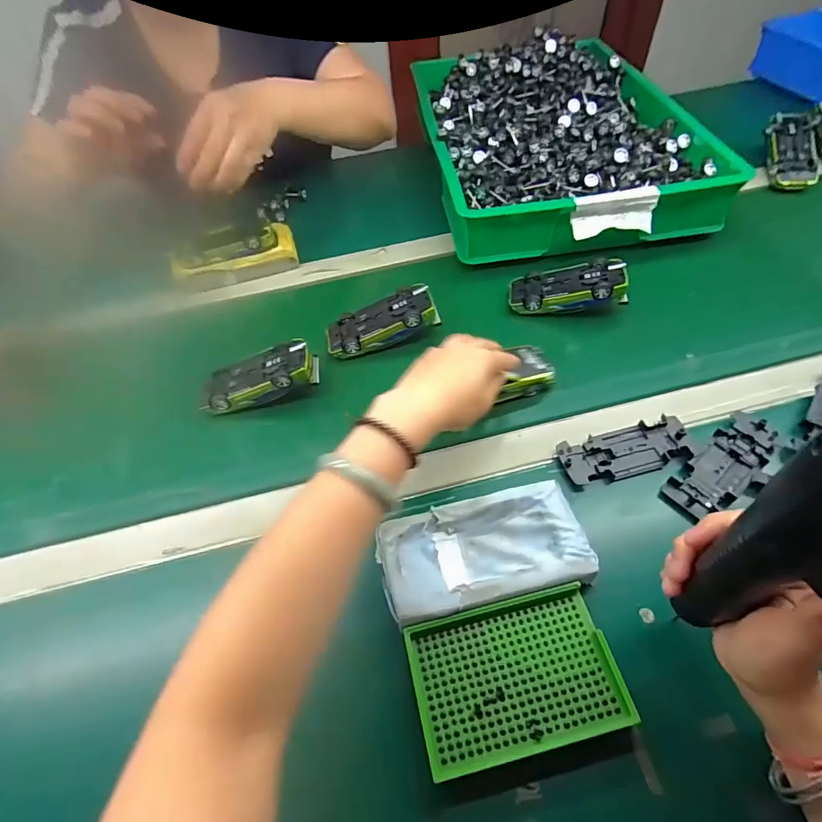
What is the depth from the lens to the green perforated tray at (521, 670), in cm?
31.4
